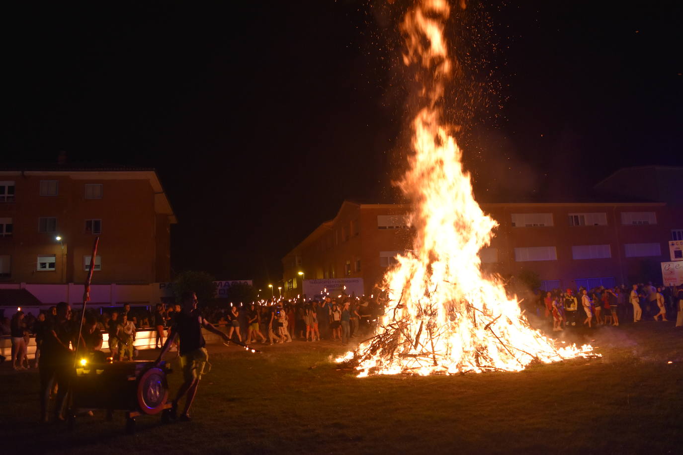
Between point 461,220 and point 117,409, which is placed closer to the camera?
point 117,409

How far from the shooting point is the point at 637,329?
64.7 feet

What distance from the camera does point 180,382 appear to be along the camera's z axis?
39.2 ft

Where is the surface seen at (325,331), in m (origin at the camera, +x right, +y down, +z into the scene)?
(-0.70, 4.53, 23.95)

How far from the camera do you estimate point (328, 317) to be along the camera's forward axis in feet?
77.9

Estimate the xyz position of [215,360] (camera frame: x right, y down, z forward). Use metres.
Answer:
(-3.61, 3.81, 15.79)

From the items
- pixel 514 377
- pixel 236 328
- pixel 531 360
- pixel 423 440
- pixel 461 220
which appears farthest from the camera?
pixel 236 328

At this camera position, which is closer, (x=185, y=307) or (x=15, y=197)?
(x=185, y=307)

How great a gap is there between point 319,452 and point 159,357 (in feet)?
8.94

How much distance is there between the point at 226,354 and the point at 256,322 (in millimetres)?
4160

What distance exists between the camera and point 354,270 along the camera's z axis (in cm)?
4159

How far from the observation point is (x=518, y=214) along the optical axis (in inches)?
1636

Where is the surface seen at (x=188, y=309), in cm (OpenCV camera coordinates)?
(-220, 118, 789)

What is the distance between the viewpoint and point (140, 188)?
38938 millimetres

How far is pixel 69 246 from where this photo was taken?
3734 cm

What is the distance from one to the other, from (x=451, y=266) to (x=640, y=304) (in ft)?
50.8

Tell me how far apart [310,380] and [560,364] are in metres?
5.46

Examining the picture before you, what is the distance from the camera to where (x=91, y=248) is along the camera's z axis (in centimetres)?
3759

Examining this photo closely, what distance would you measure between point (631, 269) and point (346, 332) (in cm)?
3170

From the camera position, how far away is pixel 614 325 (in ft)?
71.9

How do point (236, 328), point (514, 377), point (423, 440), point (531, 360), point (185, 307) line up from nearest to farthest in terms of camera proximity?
point (423, 440), point (185, 307), point (514, 377), point (531, 360), point (236, 328)

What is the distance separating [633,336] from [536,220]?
25433 millimetres

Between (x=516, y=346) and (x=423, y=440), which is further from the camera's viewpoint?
(x=516, y=346)
